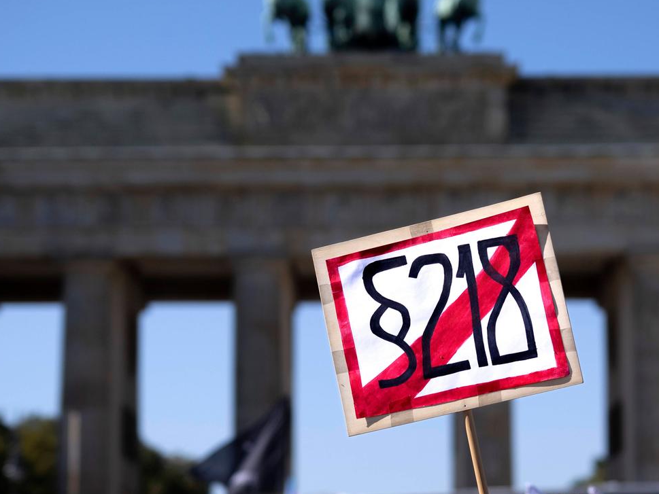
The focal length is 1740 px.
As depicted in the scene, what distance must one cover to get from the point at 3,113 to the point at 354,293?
4763 cm

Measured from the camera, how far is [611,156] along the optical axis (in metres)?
52.3

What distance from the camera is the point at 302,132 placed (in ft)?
177

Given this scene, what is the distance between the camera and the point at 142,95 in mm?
55185

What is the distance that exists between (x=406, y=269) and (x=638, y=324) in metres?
44.3

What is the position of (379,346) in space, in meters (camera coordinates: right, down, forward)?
(0.26, 0.50, 8.82)

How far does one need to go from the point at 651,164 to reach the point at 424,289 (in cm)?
4457

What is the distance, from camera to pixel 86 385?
5236 centimetres

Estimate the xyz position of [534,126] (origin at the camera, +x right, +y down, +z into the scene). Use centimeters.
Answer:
(642, -378, 5423)

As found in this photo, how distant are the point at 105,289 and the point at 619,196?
1596cm

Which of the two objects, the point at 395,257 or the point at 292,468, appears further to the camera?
the point at 292,468

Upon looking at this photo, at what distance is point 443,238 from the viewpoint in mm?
8610

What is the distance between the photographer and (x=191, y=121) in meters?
55.1

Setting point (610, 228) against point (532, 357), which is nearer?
point (532, 357)

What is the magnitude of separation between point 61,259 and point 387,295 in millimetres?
45343

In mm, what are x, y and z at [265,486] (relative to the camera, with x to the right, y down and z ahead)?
(-1375, 5167, 37730)

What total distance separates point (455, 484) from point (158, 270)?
11925 millimetres

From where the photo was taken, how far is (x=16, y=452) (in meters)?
54.6

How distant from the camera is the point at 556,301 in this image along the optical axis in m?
8.16

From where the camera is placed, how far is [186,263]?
55093mm
